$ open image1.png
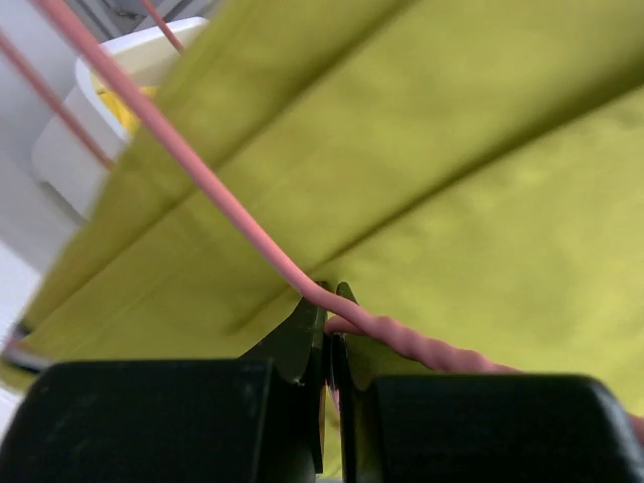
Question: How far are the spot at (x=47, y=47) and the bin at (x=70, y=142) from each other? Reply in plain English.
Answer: The direct distance between the spot at (x=47, y=47) and the bin at (x=70, y=142) works out to 0.214m.

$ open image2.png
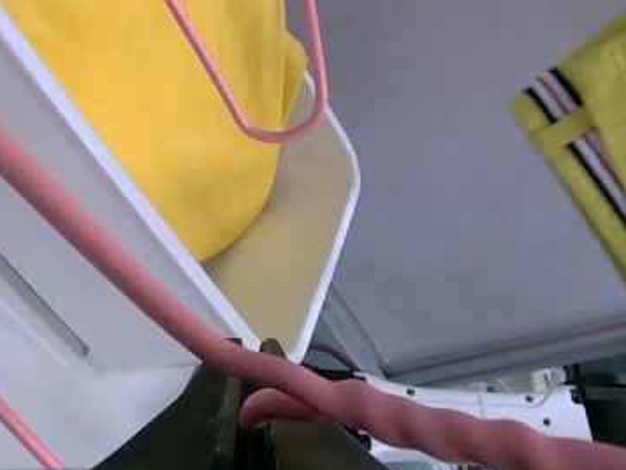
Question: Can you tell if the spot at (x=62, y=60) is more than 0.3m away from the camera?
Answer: yes

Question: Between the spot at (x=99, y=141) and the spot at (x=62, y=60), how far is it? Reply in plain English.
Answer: A straight line from the spot at (x=62, y=60) to the spot at (x=99, y=141) would be 0.130m long.

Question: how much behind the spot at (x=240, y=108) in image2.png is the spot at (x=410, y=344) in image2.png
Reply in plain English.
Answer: The additional distance from the camera to the spot at (x=410, y=344) in image2.png, beyond the spot at (x=240, y=108) in image2.png, is 0.354m.

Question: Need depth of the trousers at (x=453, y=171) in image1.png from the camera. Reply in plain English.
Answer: The picture puts the trousers at (x=453, y=171) in image1.png at a depth of 0.137m.

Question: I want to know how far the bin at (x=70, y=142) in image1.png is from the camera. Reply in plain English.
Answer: The depth at the bin at (x=70, y=142) in image1.png is 0.373m.

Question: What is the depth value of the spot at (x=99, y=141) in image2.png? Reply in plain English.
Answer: The estimated depth of the spot at (x=99, y=141) in image2.png from the camera is 0.354m.

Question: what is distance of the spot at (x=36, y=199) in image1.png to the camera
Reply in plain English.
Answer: The z-distance from the camera to the spot at (x=36, y=199) in image1.png is 0.418m.

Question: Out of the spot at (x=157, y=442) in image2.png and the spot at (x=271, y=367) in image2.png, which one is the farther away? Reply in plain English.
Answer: Of the spot at (x=157, y=442) in image2.png and the spot at (x=271, y=367) in image2.png, the more distant from the viewpoint is the spot at (x=271, y=367) in image2.png.

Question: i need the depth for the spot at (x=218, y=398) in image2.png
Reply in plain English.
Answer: Judging by eye, the spot at (x=218, y=398) in image2.png is 0.107m from the camera.

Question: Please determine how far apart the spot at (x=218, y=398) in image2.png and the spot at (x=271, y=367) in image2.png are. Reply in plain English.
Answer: The distance separating the spot at (x=218, y=398) in image2.png and the spot at (x=271, y=367) in image2.png is roughly 0.016m.

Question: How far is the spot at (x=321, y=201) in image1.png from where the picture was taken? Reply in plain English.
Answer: The range from the camera to the spot at (x=321, y=201) in image1.png is 0.138m.

